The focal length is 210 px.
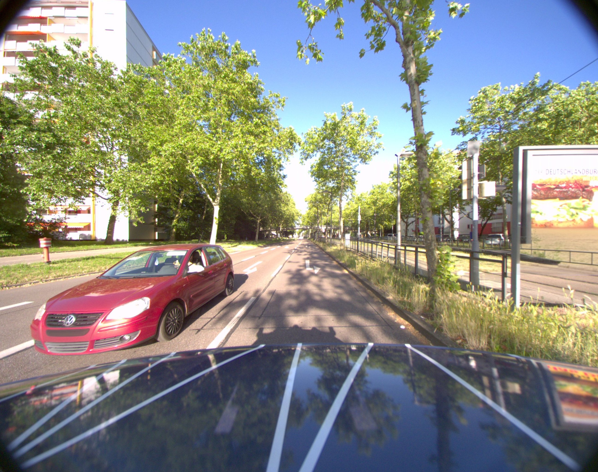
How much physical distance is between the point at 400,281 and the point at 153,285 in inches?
249

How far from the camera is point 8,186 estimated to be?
13.8 m

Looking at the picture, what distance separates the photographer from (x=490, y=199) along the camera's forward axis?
5337 millimetres

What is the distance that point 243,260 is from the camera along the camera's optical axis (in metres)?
15.3

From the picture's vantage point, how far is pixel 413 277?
6394 millimetres

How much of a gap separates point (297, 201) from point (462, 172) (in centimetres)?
7088

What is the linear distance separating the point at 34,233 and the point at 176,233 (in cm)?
1795

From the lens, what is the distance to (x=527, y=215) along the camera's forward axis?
316cm

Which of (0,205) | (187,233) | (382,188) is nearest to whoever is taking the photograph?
(0,205)

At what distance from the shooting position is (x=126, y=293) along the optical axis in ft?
10.5

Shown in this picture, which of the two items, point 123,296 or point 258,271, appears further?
point 258,271

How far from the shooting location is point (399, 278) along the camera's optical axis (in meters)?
5.93

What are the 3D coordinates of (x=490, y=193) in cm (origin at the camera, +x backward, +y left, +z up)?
(-532, -483, 112)

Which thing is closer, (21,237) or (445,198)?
(445,198)

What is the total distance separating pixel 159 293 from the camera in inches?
126

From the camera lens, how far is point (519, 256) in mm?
3220

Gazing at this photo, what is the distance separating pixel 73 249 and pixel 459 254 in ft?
95.8

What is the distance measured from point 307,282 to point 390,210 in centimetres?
4351

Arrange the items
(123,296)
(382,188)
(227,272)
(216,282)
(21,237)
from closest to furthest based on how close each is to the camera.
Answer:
(123,296)
(216,282)
(227,272)
(21,237)
(382,188)

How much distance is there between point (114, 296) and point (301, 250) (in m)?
21.5

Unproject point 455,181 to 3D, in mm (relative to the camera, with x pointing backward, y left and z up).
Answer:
(-31470, -23355, 8589)

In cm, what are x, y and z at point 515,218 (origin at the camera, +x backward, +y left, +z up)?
(-324, -333, 31)

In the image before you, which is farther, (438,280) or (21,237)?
(21,237)
